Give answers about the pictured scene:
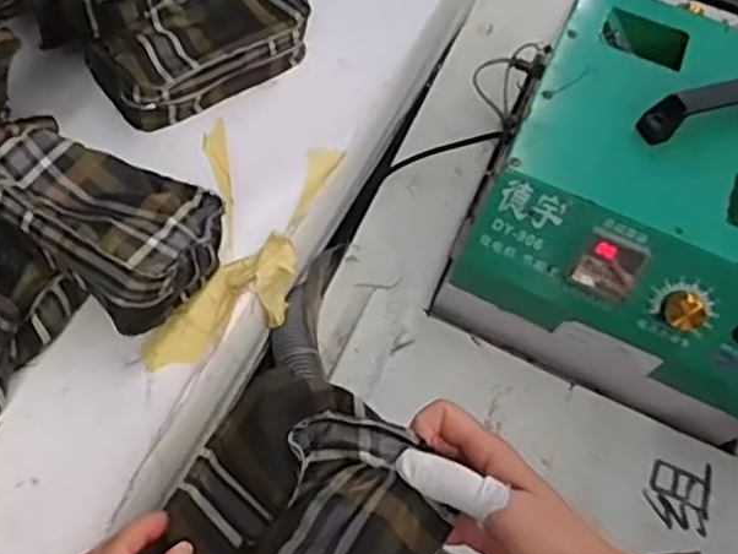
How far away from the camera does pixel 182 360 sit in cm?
55.8

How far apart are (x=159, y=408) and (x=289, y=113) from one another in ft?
1.070

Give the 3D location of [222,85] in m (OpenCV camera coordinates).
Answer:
(-0.140, -0.183, 0.664)

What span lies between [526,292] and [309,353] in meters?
0.208

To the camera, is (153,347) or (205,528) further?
(153,347)

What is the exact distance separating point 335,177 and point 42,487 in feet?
1.161

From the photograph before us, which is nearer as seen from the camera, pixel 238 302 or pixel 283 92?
pixel 238 302

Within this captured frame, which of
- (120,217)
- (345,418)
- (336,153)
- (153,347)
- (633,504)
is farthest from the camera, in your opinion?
(633,504)

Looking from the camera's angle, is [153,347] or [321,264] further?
[321,264]

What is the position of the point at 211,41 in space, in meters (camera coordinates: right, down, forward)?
(-0.147, -0.220, 0.645)

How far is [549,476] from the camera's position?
0.726 meters

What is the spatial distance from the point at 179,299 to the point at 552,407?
15.69 inches

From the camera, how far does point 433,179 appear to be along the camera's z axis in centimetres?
86.3

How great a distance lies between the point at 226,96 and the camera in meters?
0.675

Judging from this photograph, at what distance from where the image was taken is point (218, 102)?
2.207 ft

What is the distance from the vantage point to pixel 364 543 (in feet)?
1.372

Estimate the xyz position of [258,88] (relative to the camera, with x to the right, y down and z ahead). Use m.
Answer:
(-0.109, -0.184, 0.688)

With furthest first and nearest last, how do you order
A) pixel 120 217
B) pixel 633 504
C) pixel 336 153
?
pixel 633 504
pixel 336 153
pixel 120 217

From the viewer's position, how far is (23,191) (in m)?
0.481

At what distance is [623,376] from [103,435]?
50.1cm

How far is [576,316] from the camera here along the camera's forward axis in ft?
2.282

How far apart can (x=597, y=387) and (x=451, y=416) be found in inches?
14.99

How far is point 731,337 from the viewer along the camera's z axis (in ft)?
2.199
